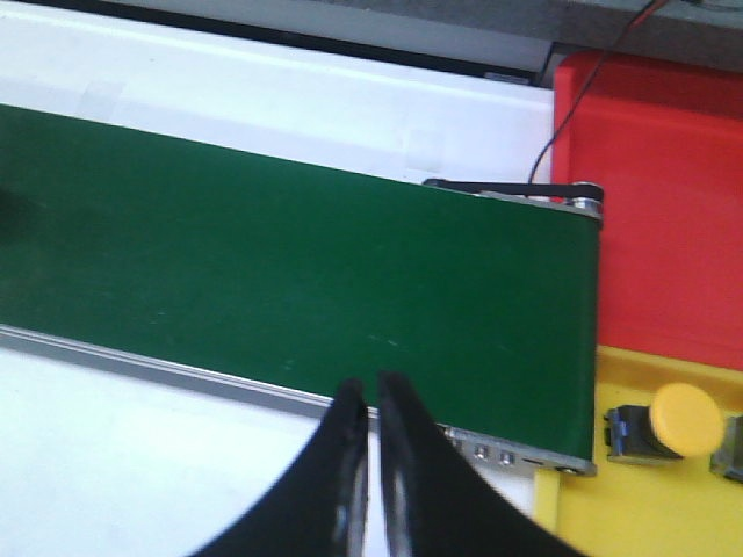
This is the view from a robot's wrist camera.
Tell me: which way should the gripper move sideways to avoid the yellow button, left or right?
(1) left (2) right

1

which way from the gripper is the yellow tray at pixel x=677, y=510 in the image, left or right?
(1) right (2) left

1

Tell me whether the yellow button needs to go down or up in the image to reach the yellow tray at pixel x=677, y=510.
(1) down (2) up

1

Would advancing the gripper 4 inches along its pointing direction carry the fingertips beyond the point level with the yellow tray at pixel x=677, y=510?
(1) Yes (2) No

2

